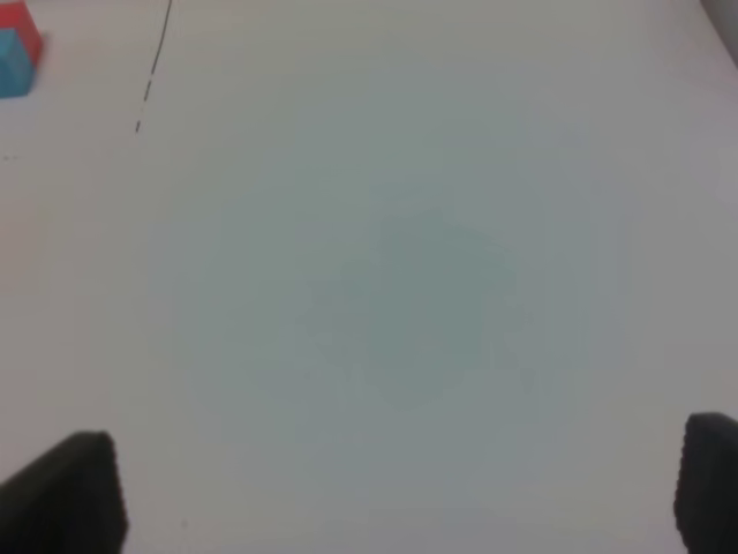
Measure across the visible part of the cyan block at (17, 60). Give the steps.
True span ≈ 5.2 cm
Edge pixels: (17, 34), (17, 96)
Apparent span = 96 - 34 = 62 px
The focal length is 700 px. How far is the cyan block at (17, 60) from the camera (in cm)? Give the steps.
Distance = focal length × true span / apparent span = 700 × 5.2 / 62 = 58.7 cm
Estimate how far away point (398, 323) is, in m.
0.438
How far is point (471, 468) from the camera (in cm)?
38.0
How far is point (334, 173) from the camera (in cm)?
52.3
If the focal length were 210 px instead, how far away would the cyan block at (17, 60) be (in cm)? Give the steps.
Distance = focal length × true span / apparent span = 210 × 5.2 / 62 = 17.6 cm
